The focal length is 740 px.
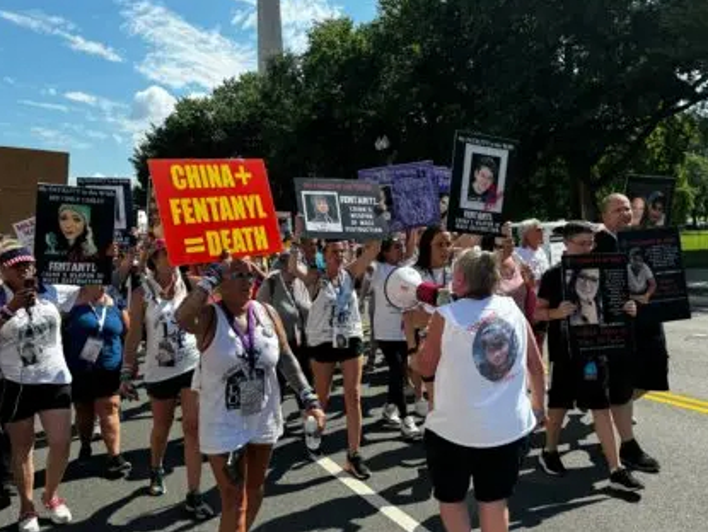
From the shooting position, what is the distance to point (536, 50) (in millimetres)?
26540

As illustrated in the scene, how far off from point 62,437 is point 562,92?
953 inches

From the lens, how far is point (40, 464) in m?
6.47

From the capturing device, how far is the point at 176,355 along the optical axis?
5.52m

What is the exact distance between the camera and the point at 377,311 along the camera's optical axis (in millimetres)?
6835

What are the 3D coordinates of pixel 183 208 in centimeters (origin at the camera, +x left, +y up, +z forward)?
(102, 34, 436)

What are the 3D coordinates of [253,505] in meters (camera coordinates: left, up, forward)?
(0.55, -1.29, 3.99)

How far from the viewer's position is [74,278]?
18.3 feet

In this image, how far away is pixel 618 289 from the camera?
5.45 m

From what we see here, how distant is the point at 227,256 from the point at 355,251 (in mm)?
4988

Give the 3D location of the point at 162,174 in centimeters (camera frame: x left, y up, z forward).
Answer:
(114, 55, 436)

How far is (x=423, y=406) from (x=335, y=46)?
36691mm

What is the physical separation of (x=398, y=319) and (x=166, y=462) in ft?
7.85

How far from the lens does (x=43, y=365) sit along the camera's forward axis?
4.99 metres

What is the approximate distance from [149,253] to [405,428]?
9.07ft

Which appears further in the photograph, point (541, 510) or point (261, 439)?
point (541, 510)

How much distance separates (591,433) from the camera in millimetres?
6699

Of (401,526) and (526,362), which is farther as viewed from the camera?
(401,526)

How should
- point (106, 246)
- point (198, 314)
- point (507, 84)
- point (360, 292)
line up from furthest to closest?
1. point (507, 84)
2. point (360, 292)
3. point (106, 246)
4. point (198, 314)

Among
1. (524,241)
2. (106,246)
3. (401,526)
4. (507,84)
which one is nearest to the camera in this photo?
(401,526)

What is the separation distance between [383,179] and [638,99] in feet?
57.6

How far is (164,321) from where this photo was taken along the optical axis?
5625mm

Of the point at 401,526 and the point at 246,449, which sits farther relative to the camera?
the point at 401,526
